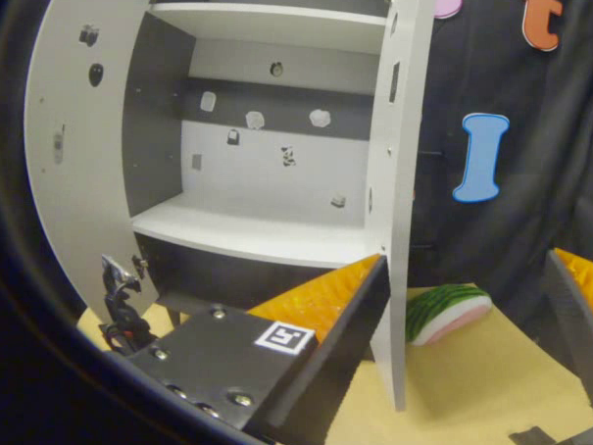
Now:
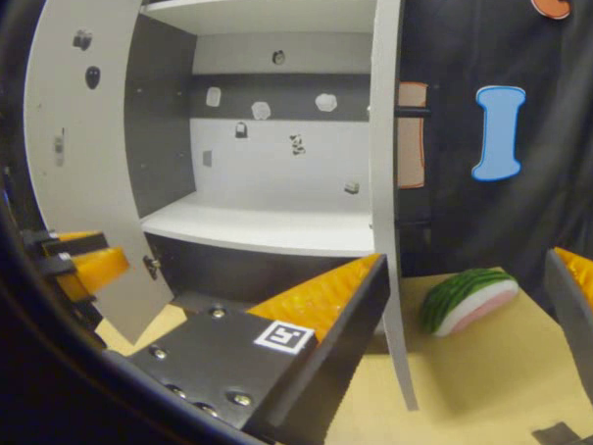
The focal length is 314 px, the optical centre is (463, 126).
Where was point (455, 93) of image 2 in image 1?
[443, 117]
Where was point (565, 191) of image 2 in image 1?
[539, 215]
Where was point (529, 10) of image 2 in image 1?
[520, 41]
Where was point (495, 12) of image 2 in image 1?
[487, 40]
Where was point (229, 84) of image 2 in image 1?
[225, 91]
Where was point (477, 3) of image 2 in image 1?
[471, 31]
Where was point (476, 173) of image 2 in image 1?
[457, 194]
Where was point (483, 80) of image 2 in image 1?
[470, 107]
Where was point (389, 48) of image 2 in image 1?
[415, 96]
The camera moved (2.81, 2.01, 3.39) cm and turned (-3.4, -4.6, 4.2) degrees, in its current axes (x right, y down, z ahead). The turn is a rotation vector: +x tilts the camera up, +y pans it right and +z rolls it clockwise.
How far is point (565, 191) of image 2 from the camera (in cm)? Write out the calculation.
Same point in image 1: (539, 215)
Lens distortion: too large to triangulate
Depth by eye ≈ 92.7 cm
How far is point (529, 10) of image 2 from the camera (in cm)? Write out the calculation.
Same point in image 1: (520, 41)
Lens distortion: too large to triangulate
Depth by eye ≈ 85.4 cm
